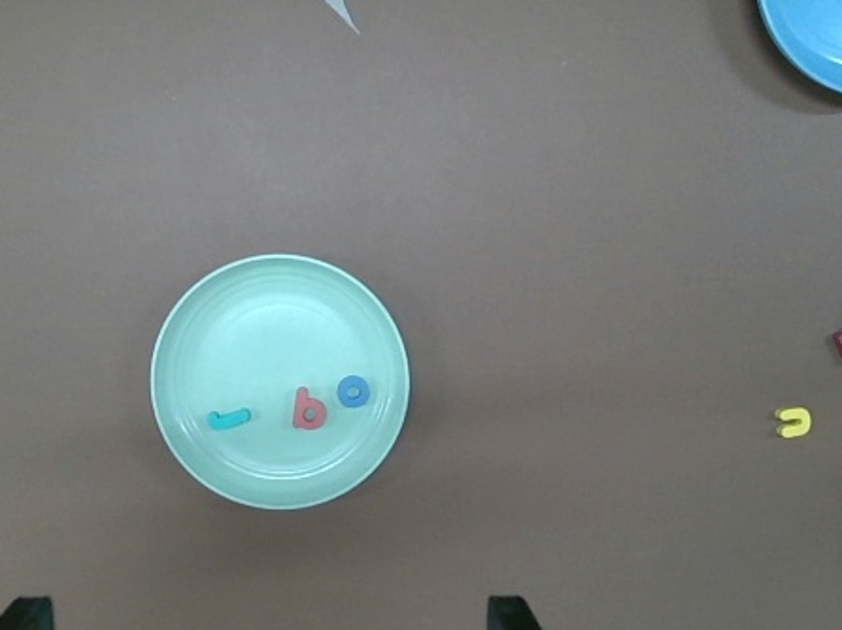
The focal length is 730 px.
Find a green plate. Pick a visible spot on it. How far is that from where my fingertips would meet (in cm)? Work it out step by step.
Where the fingertips would meet: pixel (273, 612), depth: about 16.4 cm
Green plate: pixel (278, 370), depth: about 58.1 cm
Ahead = object depth - fingertip depth = 58.1 - 16.4 = 41.7 cm
Right of the fingertips: about -2.2 cm
Down from the fingertips: about -3.5 cm
Distance = sqrt(ahead^2 + right^2 + down^2) = sqrt(41.7^2 + (-2.2)^2 + (-3.5)^2) = 41.9 cm
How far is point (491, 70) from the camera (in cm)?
56.3
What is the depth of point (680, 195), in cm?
57.4
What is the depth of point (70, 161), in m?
0.565
